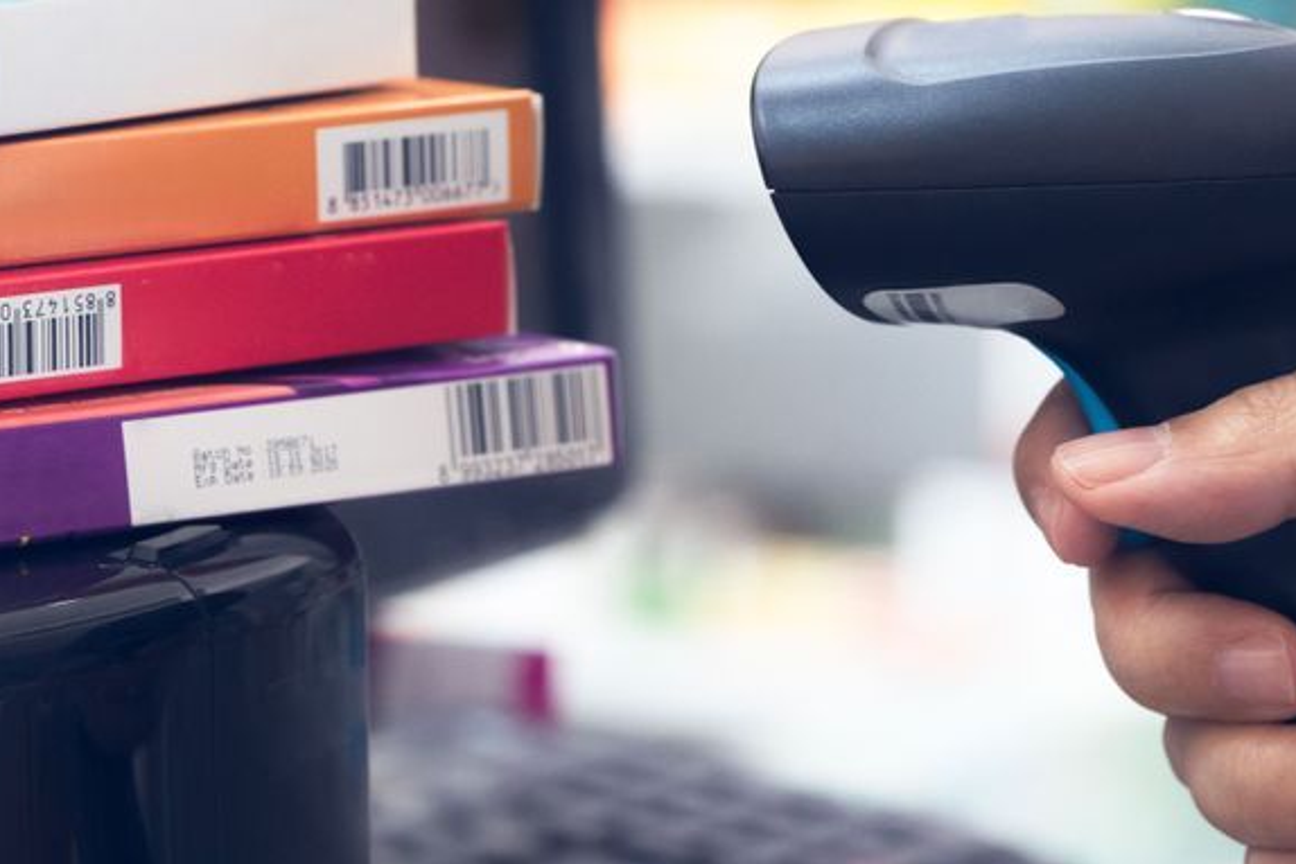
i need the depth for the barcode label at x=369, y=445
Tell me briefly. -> About 57.3 centimeters from the camera.
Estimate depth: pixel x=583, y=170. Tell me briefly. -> Somewhere near 82.4 centimeters.
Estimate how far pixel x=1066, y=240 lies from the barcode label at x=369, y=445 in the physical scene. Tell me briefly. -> Roughly 9.8 centimeters in a straight line.
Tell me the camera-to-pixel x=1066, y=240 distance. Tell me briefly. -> Roughly 57.4 centimeters.
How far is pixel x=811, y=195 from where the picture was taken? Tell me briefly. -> Depth: 57.3 centimeters.
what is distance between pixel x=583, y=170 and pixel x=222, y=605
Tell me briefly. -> ~30.1 centimeters
